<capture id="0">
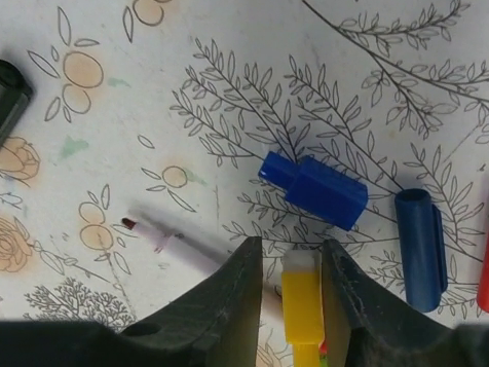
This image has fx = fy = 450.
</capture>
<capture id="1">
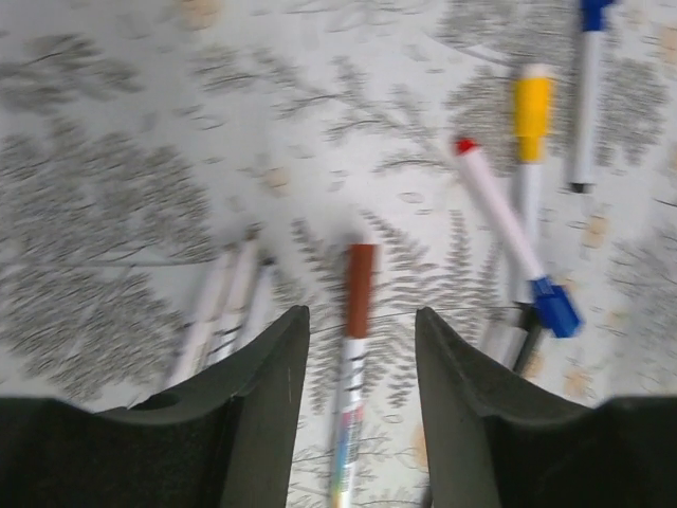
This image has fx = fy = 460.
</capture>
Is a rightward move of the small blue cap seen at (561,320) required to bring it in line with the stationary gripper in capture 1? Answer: no
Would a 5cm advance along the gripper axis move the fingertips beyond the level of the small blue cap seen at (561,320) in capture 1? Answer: yes
